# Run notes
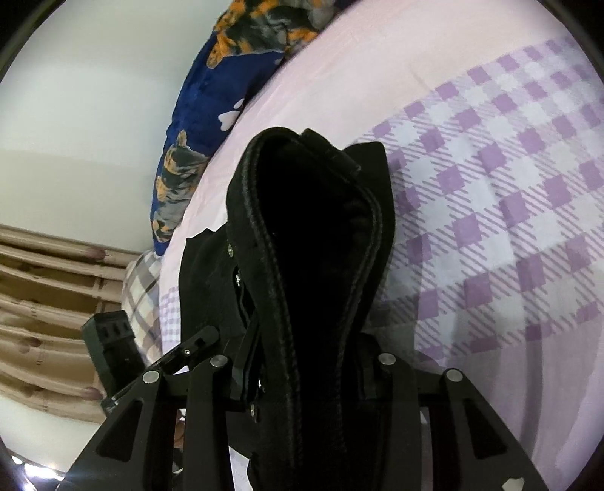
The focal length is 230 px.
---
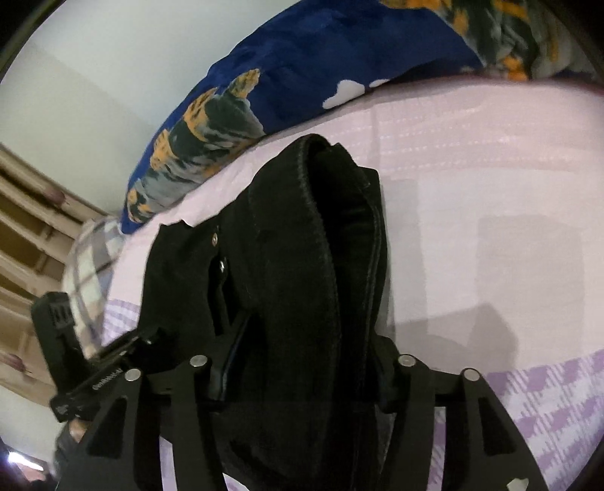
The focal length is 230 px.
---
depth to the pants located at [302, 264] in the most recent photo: 10cm
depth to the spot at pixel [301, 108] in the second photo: 20cm
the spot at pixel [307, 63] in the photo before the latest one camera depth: 22cm
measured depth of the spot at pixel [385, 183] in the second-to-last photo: 11cm
